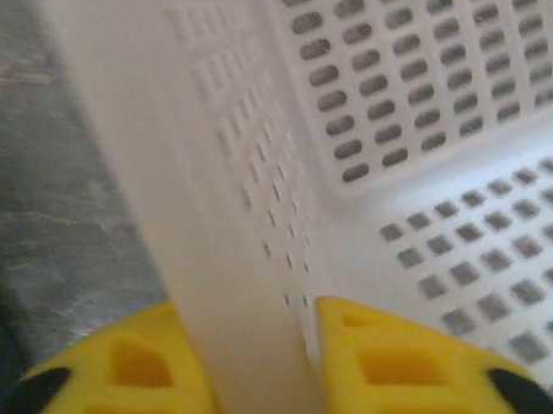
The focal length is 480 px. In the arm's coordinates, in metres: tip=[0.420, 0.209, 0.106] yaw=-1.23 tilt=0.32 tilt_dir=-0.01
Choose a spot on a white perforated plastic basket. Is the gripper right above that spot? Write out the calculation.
White perforated plastic basket: at (422, 136)
Going straight down, the gripper lands at: (279, 316)
Offset right in the image: about 0.058 m
Offset up in the image: about 0.023 m
Image right, in the arm's axes = (cos(yaw), sin(yaw)) = (cos(-1.23), sin(-1.23)) = (0.334, -0.942)
Image up, in the arm's axes = (-sin(yaw), cos(yaw)) = (0.942, 0.334)
Move = offset right * image right + offset up * image up = 0.058 * (0.334, -0.942) + 0.023 * (0.942, 0.334) = (0.041, -0.047) m
Goal = tip + move = (0.420, 0.209) + (0.041, -0.047) = (0.461, 0.162) m
Distance to move = sqrt(0.041^2 + (-0.047)^2) = 0.062 m
Lined up (within 0.02 m)? 0.062 >= 0.02, so no
